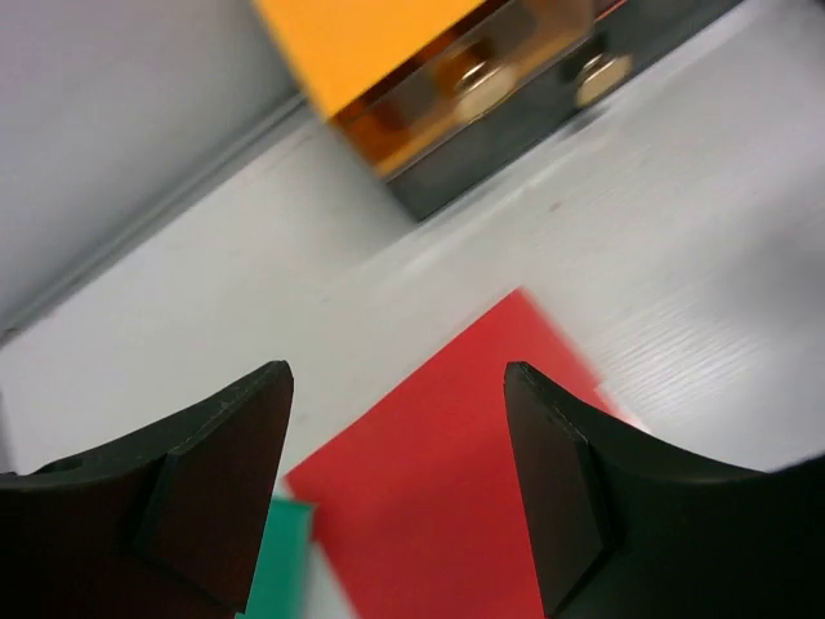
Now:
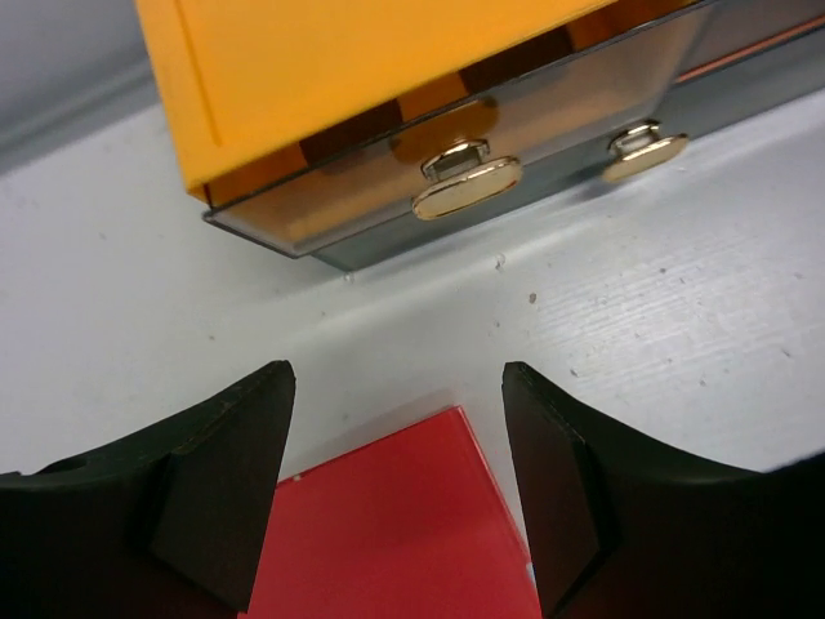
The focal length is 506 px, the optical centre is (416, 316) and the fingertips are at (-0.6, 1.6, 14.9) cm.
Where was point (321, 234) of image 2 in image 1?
[402, 164]
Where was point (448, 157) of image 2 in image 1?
[468, 77]
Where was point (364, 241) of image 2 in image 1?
[429, 177]
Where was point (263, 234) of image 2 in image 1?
[369, 167]
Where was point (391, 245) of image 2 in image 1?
[446, 187]
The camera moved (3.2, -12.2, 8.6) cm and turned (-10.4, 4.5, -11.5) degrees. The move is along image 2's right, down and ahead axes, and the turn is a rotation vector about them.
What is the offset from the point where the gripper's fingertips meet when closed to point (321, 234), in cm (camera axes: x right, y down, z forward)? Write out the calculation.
In image 1: (402, 164)
Lens distortion: small
Without the rotation = (402, 164) rotated by (10.4, -4.5, 11.5) degrees = (402, 53)
Shift in y = 53 − 234 = -181 px
Pixels from centre = 53 − 316 = -263 px
Depth = (focal length × move down − pixels from centre × move ahead) ÷ shift = (506 × (-12.2) − (-263) × 8.6) ÷ (-181) = (-6173.2 − (-2261.8)) ÷ (-181) = -3911.4 ÷ (-181) = 21.6 cm
Right of the camera = (x − centre x) × depth ÷ focal length = (321 − 416) × 21.6 ÷ 506 = -4.1 cm
Down from the camera = (y − centre y) × depth ÷ focal length = (234 − 316) × 21.6 ÷ 506 = -3.5 cm
Offset = (right, down, depth) − fingertips = (-4.1, -3.5, 21.6) − (-0.6, 1.6, 14.9) = (-3.5, -5.1, 6.7) cm
If I closed now, would that point be between the fingertips? no
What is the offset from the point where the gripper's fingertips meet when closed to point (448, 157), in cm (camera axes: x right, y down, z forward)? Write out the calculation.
In image 1: (468, 77)
Lens distortion: small
Without the rotation = (468, 77) rotated by (10.4, -4.5, 11.5) degrees = (493, -30)
Shift in y = -30 − 157 = -187 px
Pixels from centre = -30 − 316 = -346 px
Depth = (focal length × move down − pixels from centre × move ahead) ÷ shift = (506 × (-12.2) − (-346) × 8.6) ÷ (-187) = (-6173.2 − (-2975.6)) ÷ (-187) = -3197.6 ÷ (-187) = 17.1 cm
Right of the camera = (x − centre x) × depth ÷ focal length = (448 − 416) × 17.1 ÷ 506 = 1.1 cm
Down from the camera = (y − centre y) × depth ÷ focal length = (157 − 316) × 17.1 ÷ 506 = -5.4 cm
Offset = (right, down, depth) − fingertips = (1.1, -5.4, 17.1) − (-0.6, 1.6, 14.9) = (1.7, -7.0, 2.2) cm
If I closed now, would that point be between the fingertips? no
